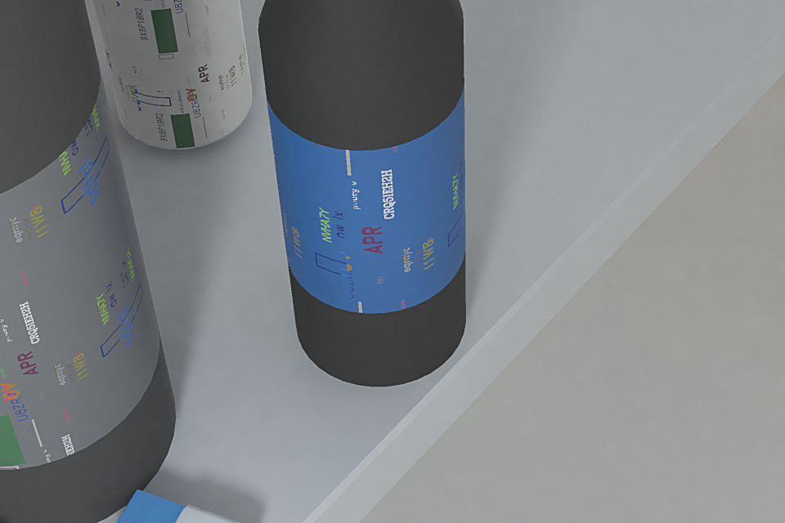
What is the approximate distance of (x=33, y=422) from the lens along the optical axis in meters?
0.507

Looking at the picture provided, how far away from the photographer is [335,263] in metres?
0.541

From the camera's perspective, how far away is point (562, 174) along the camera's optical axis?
648 millimetres

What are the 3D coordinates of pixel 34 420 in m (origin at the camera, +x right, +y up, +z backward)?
(-0.105, -0.047, -0.506)

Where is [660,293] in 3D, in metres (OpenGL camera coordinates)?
(0.249, -0.030, -1.602)

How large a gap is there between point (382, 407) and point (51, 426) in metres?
0.120

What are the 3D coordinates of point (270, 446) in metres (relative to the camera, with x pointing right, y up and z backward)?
(-0.041, -0.062, -0.572)

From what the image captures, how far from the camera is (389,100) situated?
486mm

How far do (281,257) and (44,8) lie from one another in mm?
222

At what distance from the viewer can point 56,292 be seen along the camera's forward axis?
1.556ft

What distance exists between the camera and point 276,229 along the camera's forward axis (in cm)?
63.5

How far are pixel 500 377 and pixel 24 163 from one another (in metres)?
1.132

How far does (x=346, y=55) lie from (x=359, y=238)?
7.2 centimetres

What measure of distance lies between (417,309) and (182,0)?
14.2 centimetres

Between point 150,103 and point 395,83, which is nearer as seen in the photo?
point 395,83

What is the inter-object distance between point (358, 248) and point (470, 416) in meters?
1.000

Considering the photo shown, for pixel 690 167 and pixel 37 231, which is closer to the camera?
pixel 37 231

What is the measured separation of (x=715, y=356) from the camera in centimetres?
155.2

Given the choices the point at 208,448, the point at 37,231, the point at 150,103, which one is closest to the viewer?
the point at 37,231

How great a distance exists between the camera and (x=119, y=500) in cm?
55.5

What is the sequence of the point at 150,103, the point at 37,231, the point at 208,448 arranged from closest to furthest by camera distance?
the point at 37,231 → the point at 208,448 → the point at 150,103

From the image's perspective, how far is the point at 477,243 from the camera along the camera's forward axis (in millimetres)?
627
